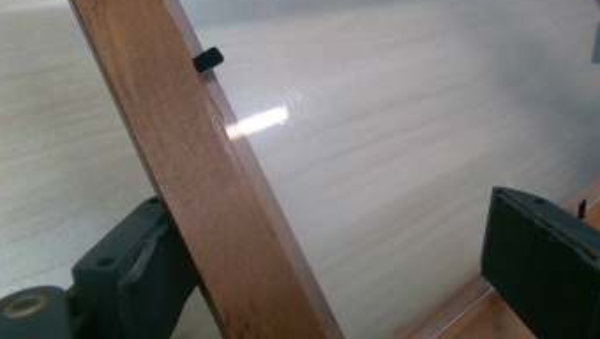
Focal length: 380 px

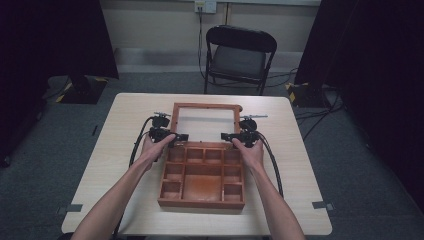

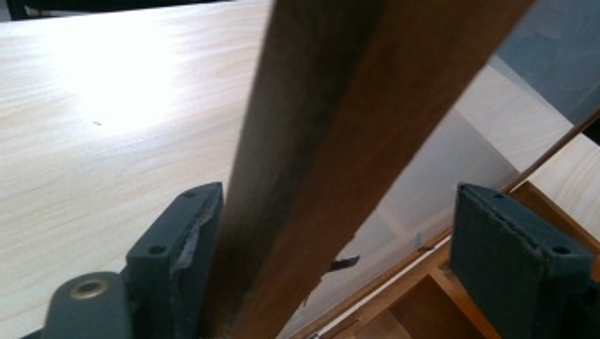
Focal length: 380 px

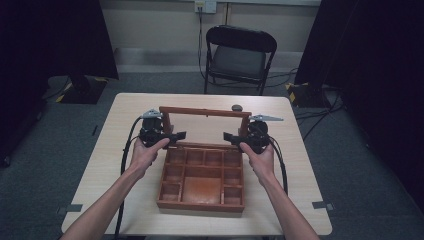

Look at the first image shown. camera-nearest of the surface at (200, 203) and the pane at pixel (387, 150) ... The surface at (200, 203)
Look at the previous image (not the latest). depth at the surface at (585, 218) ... 35 cm
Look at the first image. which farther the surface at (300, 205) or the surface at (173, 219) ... The surface at (300, 205)
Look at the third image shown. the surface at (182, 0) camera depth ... 88 cm
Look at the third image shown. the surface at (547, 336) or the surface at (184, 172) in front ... The surface at (547, 336)
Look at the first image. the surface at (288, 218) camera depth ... 14 cm
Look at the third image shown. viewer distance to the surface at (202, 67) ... 34 cm
